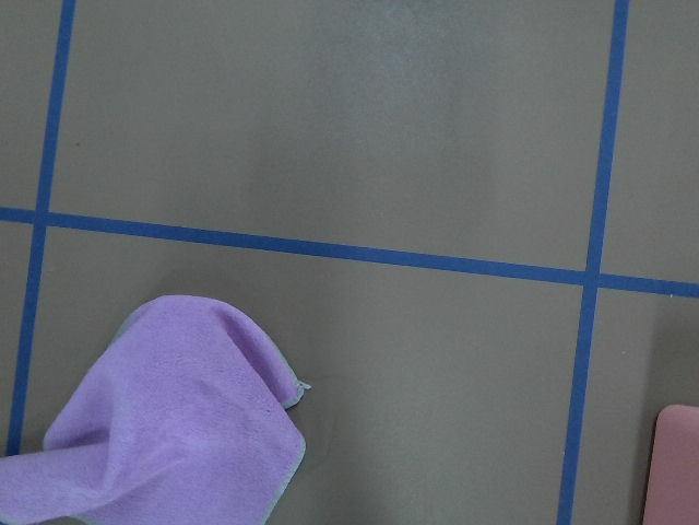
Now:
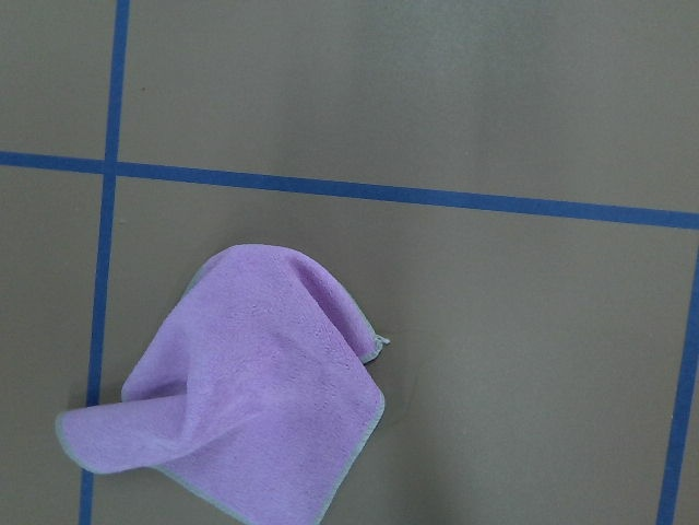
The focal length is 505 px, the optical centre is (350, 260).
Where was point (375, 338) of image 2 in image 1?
[297, 384]
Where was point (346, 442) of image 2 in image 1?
[268, 485]
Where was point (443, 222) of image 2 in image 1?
[361, 276]
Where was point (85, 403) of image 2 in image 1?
[5, 452]
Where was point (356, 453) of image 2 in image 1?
[278, 496]
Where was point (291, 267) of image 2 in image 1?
[216, 317]
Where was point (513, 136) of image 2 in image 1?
[423, 199]
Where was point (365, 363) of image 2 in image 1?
[286, 408]
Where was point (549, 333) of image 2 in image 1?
[456, 377]
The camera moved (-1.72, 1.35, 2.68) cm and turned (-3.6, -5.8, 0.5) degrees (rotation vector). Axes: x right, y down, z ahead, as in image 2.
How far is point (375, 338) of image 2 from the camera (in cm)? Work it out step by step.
Same point in image 1: (297, 384)
Lens distortion: small
With the camera's turn undone = (297, 384) rotated by (3.6, 5.8, -0.5) degrees = (350, 350)
Parallax in x = 350 − 375 = -25 px
Pixels from centre = 350 − 350 = 0 px
Depth = (focal length × move right − pixels from centre × move ahead) ÷ parallax = (505 × (-1.72) − 0 × 2.68) ÷ (-25) = (-868.6 − 0) ÷ (-25) = -868.6 ÷ (-25) = 34.7 cm
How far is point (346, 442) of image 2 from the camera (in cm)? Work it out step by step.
Same point in image 1: (268, 485)
Lens distortion: small
With the camera's turn undone = (268, 485) rotated by (3.6, 5.8, -0.5) degrees = (323, 446)
Parallax in x = 323 − 346 = -23 px
Pixels from centre = 323 − 350 = -27 px
Depth = (focal length × move right − pixels from centre × move ahead) ÷ parallax = (505 × (-1.72) − (-27) × 2.68) ÷ (-23) = (-868.6 − (-72.36)) ÷ (-23) = -796.24 ÷ (-23) = 34.6 cm
